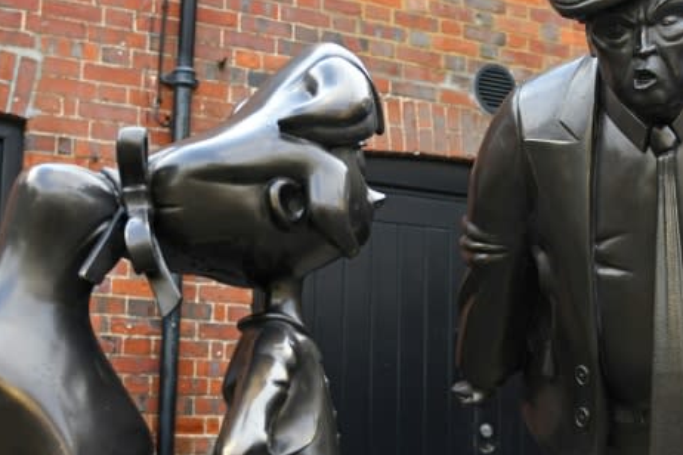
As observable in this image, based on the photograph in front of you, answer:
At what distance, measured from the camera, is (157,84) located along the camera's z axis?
492cm

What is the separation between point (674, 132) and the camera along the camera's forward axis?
2.03 metres

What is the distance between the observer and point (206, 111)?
4969 mm

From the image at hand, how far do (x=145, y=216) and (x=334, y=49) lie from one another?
594mm

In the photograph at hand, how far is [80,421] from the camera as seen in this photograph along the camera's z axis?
2.03 m

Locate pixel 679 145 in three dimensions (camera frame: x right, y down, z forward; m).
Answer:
(0.63, -0.15, 2.03)

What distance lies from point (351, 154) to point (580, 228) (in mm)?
551

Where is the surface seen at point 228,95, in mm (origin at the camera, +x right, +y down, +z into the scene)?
(-507, -596, 5024)

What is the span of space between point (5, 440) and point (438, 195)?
147 inches

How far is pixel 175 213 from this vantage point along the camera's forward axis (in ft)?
7.29

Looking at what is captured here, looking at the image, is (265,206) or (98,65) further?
(98,65)

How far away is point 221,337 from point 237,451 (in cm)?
288

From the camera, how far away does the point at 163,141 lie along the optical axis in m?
4.89

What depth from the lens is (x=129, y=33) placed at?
491 cm

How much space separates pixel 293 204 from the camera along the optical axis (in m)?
2.28

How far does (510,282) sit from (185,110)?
2.87 m

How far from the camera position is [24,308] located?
6.83 ft

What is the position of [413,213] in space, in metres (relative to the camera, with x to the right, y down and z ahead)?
(0.36, -0.07, 5.51)

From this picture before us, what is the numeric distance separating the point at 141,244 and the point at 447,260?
3.59 metres

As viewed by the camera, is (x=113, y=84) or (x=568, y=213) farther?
(x=113, y=84)

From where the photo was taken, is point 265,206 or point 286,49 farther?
point 286,49
